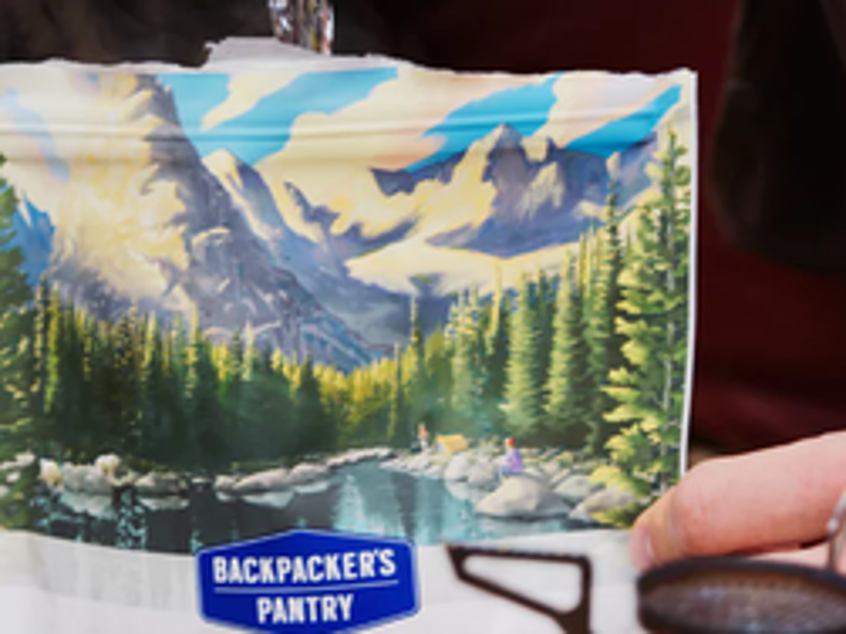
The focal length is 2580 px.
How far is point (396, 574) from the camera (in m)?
0.61
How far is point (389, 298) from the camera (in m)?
0.62
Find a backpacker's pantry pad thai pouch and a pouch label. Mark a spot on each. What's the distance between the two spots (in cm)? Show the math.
Backpacker's pantry pad thai pouch: at (318, 453), depth ≈ 61.7 cm
Pouch label: at (308, 585), depth ≈ 61.0 cm
Offset in the image plane ≈ 3.1 cm
Depth offset = 61.7 - 61.0 = 0.7 cm
Total distance = √(offset in the image plane² + depth offset²) = √(3.1² + 0.7²) = 3.2 cm
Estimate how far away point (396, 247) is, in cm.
61.8
